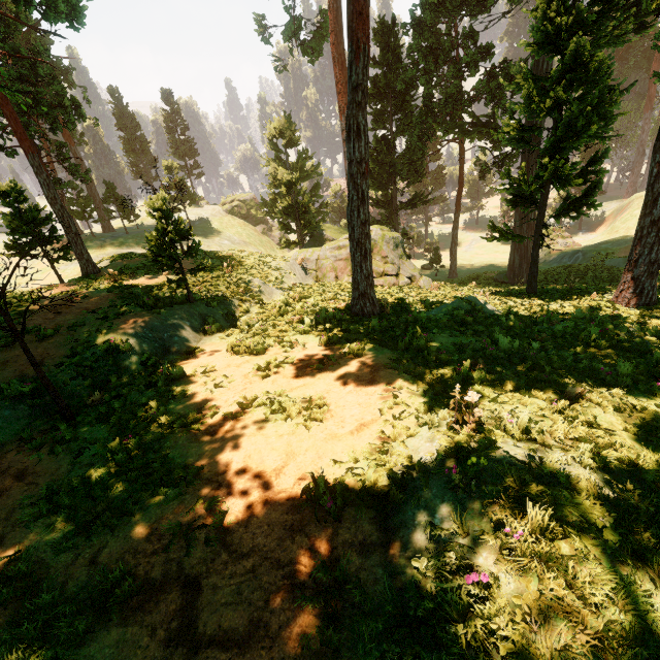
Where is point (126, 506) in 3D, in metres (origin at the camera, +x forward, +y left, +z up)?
(4.78, 2.95, -2.56)

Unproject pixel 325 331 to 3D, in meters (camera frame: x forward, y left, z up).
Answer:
(10.42, 0.15, -0.05)

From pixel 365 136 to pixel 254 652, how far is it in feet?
35.7

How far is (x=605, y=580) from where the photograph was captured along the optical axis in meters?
2.66

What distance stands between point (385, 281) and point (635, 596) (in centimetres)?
1854

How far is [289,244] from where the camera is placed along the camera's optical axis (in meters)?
32.6

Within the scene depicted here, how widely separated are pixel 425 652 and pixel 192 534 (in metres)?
3.02

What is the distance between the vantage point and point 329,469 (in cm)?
511

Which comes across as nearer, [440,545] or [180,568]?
[440,545]

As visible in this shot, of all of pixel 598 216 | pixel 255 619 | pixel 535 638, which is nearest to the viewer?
pixel 535 638

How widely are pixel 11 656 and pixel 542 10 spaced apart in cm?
2016

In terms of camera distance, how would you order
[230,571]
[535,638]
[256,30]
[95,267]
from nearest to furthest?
[535,638] < [230,571] < [95,267] < [256,30]

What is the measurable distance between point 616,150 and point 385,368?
80.9 m

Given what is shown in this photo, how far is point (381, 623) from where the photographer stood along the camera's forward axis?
10.1ft

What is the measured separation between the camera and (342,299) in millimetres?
14766

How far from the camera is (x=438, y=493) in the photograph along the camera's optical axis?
397cm

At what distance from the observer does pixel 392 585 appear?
3219mm

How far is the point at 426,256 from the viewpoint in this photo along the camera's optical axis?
2157 inches

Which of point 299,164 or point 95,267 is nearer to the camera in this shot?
point 95,267

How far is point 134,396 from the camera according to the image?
779 centimetres

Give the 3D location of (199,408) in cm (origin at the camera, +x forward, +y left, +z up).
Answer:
(712, 282, -170)

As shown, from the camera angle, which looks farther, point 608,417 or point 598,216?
point 598,216

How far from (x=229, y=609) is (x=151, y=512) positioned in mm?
1990
